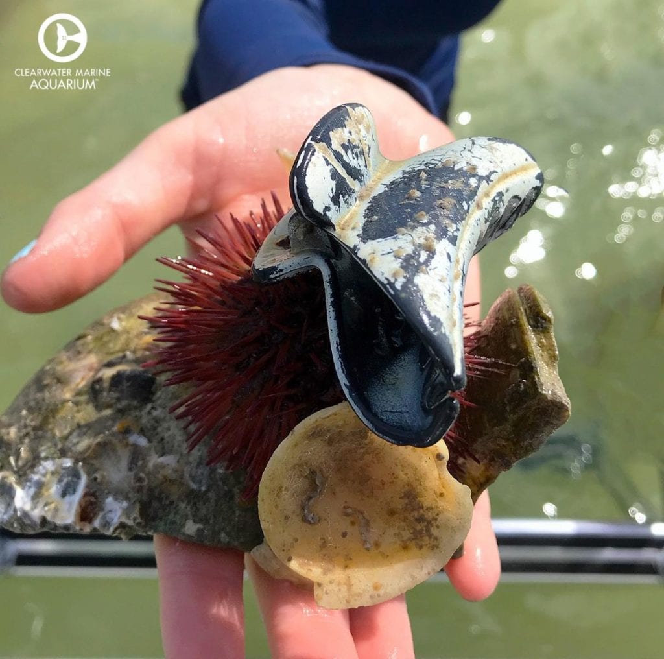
viewer distance to the pale yellow shell:
206 mm
the rock located at <510, 389> vs the black and white object nearer:
the black and white object
pixel <480, 183> z distance from camera:
169 mm
pixel <436, 201> observed depth:
164 mm
spatial distance the rock located at <510, 389> to the pale yellow shell located at <358, 511>:
43 mm
camera-to-pixel <448, 340> distance:
152 mm
